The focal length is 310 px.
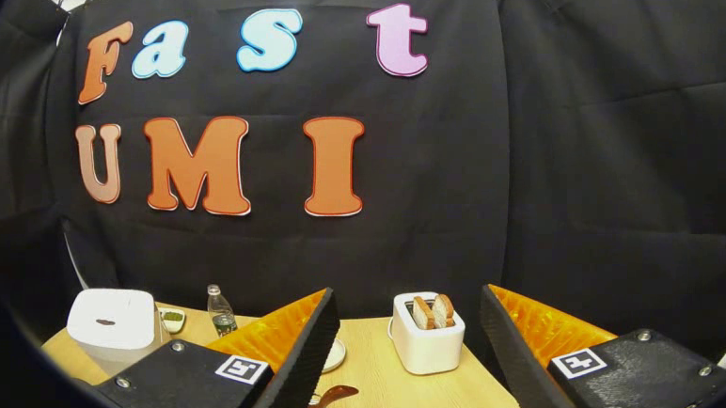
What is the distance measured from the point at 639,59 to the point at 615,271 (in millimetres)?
597

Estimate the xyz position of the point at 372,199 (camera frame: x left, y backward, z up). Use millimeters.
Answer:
(-28, -851, 13)

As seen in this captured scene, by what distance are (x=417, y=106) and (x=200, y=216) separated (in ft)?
2.446

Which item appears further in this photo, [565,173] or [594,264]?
[565,173]

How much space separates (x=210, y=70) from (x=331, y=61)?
377 mm

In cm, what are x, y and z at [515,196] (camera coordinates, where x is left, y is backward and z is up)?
(-47.9, -86.4, 1.6)

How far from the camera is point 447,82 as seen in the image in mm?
809

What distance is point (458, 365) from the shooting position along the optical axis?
0.573 meters

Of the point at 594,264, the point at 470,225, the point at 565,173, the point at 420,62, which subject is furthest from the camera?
the point at 470,225

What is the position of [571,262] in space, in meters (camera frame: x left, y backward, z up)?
(-0.548, -0.662, -0.207)

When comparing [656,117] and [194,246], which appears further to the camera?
[194,246]

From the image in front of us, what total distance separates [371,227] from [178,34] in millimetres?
946

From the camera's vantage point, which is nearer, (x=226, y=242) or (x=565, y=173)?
(x=565, y=173)

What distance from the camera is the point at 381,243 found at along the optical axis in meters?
0.876

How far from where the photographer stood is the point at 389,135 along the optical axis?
0.824 m

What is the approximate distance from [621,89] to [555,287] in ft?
2.087

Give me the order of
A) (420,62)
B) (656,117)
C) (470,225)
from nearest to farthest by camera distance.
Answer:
(656,117) < (420,62) < (470,225)

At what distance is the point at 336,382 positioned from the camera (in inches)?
22.07

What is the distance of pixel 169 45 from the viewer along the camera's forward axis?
69.8 centimetres

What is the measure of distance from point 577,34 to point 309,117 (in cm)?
82.6

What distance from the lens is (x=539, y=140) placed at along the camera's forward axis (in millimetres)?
761

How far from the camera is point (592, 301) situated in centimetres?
58.3

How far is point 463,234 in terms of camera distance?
2.934 ft
